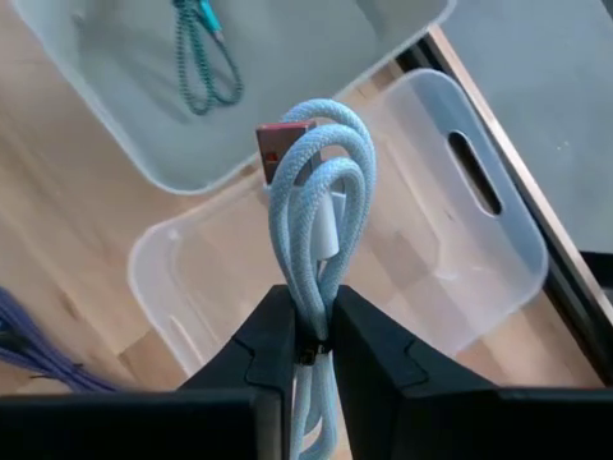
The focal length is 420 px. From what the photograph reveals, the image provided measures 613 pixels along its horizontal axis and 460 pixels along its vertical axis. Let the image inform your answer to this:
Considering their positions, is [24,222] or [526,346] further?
[526,346]

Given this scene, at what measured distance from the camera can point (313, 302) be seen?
3.58 inches

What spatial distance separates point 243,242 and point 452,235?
0.156 m

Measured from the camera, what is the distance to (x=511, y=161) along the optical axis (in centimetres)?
28.6

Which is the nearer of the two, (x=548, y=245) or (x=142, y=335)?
(x=142, y=335)

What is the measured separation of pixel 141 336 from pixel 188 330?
0.100 feet

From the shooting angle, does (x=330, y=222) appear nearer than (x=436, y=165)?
Yes

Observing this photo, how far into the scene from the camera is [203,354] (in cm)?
27.2

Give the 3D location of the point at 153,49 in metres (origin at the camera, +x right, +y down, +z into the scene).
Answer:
(-0.099, -0.117, 0.259)

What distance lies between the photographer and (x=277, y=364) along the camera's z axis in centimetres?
6.5

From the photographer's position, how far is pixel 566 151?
4.490ft

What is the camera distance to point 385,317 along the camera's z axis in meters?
0.085

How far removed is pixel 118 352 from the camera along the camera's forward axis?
0.258m

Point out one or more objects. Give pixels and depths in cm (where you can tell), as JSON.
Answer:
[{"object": "coiled pale blue cable", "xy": [322, 192]}, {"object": "teal cable", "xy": [198, 58]}, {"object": "red USB plug", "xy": [280, 148], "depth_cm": 8.8}, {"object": "bundled strands", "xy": [307, 300]}]

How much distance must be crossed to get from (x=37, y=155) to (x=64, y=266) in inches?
2.82

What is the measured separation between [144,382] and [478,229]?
10.30 inches

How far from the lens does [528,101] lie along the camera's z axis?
132.8 cm

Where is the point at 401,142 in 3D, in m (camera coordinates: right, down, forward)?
(0.068, -0.063, 0.303)
